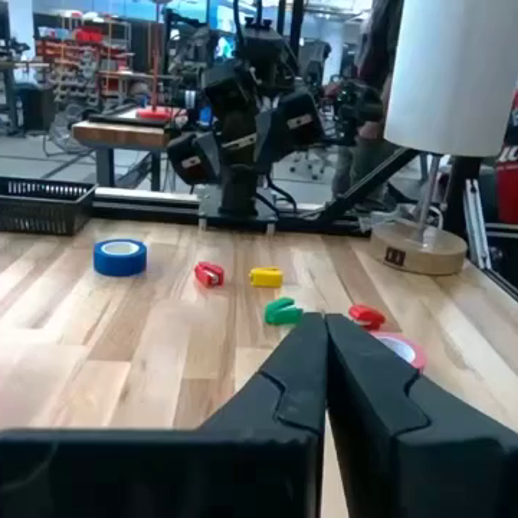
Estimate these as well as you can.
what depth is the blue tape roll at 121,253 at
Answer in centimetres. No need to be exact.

55 cm.

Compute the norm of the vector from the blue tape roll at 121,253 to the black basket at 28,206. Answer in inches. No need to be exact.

It's about 7 in.

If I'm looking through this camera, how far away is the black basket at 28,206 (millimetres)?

Approximately 615 mm.

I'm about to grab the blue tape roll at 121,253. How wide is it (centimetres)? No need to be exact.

About 6 cm, judging by the image.

